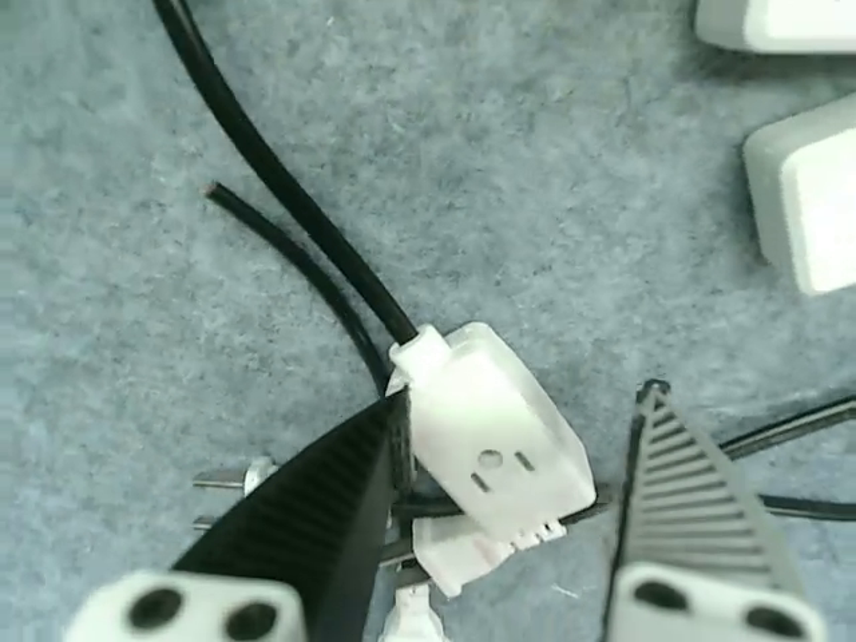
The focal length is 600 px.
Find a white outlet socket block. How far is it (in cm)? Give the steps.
Pixel: (800, 159)
Opposite edges: (799, 115), (799, 286)
Size in the image = 286 - 115 = 171 px
Real size ≈ 3.0 cm
Depth = focal length · real size / size in the image = 600 · 3.0 / 171 = 10.5 cm
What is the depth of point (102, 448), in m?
0.166
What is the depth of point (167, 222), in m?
0.132
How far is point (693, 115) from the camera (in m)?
0.115
